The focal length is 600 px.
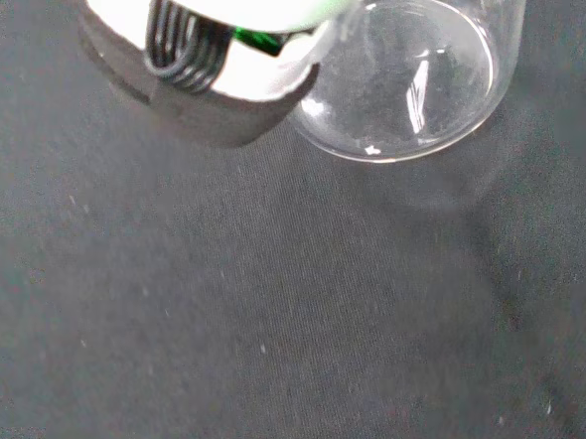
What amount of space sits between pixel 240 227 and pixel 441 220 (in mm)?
55

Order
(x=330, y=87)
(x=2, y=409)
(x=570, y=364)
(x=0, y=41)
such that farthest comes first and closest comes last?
(x=0, y=41) > (x=330, y=87) > (x=2, y=409) > (x=570, y=364)

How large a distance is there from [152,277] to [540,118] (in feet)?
0.38

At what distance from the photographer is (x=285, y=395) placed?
14.5 centimetres

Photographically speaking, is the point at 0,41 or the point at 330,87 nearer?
the point at 330,87

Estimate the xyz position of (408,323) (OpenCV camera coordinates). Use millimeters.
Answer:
(28, 25, 147)

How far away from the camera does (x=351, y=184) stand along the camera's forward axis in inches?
6.64

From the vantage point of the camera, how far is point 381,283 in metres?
0.15

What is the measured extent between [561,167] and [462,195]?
0.085 ft

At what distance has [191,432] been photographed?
146 mm

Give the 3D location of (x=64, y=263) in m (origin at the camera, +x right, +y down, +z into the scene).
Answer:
(-0.066, 0.013, 0.178)

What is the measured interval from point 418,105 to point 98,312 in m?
0.11

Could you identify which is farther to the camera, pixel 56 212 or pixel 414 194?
pixel 56 212

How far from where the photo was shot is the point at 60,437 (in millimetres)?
153

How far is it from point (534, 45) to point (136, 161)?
12.4 centimetres

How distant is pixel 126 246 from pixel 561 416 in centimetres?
12.0

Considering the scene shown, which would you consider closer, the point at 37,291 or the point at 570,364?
the point at 570,364

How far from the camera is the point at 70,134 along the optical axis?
203 millimetres

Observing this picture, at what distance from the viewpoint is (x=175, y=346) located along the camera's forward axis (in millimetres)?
158

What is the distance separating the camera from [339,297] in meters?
0.15

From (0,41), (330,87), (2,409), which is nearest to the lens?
(2,409)

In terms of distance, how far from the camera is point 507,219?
0.504 ft

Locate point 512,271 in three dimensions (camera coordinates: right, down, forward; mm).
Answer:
(53, 13, 147)
